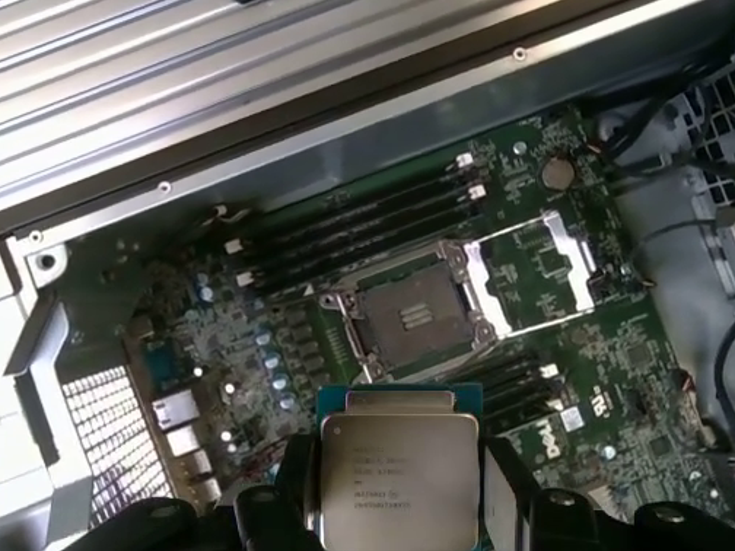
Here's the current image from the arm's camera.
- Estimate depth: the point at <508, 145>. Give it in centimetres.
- 36.0 cm
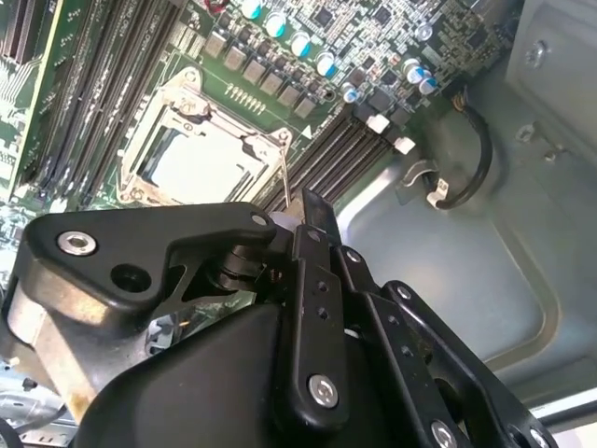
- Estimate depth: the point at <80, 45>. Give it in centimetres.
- 16.5 cm
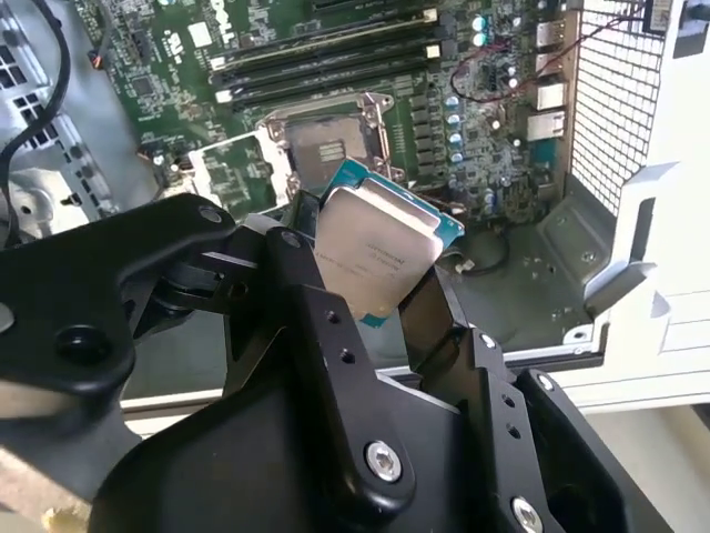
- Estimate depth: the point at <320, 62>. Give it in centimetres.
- 29.6 cm
